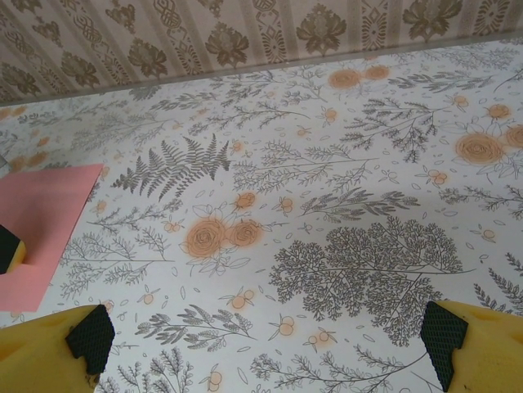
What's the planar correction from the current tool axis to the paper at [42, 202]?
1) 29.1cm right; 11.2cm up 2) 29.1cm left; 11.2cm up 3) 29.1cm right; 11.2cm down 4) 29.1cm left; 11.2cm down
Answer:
4)
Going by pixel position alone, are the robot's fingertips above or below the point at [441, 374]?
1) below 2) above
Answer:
2)
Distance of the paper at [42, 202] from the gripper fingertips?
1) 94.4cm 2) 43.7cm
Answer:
2)
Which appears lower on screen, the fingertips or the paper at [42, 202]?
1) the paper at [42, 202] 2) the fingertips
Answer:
2)
